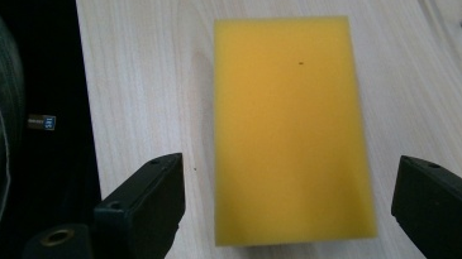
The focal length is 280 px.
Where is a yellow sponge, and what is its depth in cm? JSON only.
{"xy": [294, 192], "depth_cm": 12.1}
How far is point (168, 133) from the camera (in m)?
0.162
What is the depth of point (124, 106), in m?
0.165
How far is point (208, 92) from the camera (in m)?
0.167
